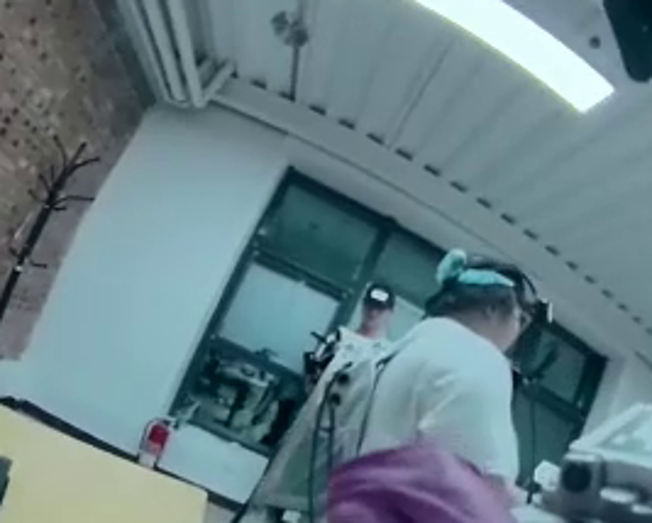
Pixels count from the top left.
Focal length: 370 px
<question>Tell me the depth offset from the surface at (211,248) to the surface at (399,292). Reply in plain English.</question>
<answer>Around 0.40m, I think.</answer>
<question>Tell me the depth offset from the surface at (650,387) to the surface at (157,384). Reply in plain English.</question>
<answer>Around -0.51m, I think.</answer>
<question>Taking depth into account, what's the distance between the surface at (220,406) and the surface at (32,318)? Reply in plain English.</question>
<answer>I'd say 1.47m.</answer>
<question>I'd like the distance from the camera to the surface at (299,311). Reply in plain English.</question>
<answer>Roughly 2.78m.</answer>
